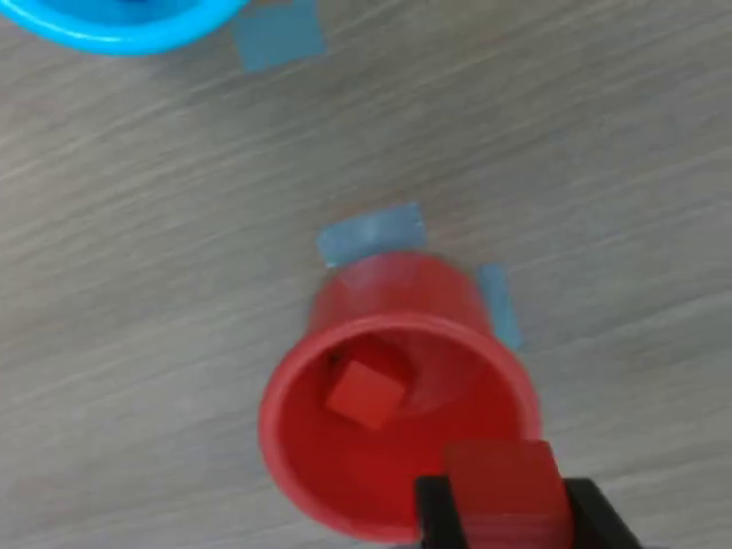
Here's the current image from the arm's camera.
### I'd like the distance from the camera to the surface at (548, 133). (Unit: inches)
10.4 in

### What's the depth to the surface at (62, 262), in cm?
29.6 cm

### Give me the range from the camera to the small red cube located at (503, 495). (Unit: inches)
5.9 in

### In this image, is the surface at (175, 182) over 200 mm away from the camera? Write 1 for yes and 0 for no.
1

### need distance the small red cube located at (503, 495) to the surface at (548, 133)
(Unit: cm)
15.8 cm

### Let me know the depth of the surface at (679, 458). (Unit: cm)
32.5 cm

